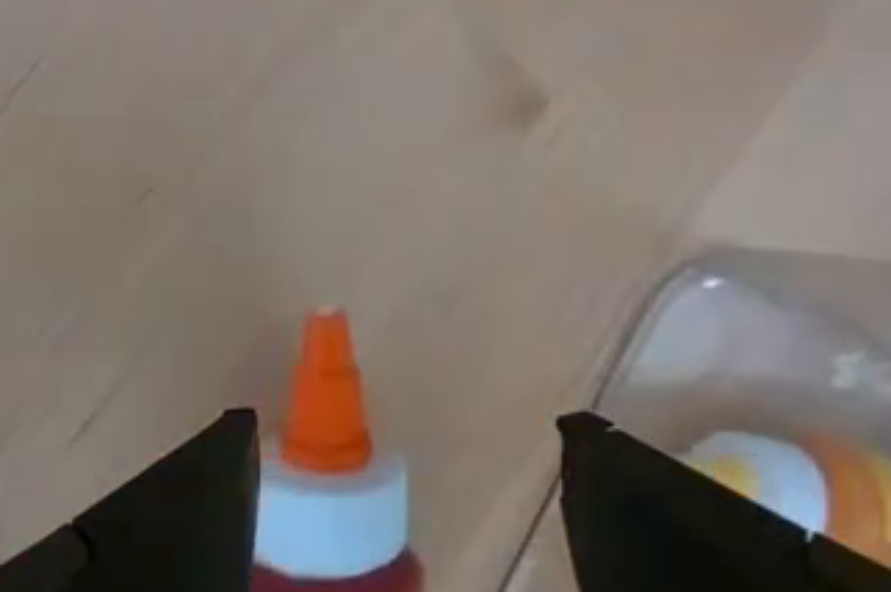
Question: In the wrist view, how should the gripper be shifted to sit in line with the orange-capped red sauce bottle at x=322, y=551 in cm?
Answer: left 1.0 centimetres and down 2.8 centimetres

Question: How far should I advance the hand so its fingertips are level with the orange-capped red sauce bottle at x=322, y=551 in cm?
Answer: 2.0 centimetres

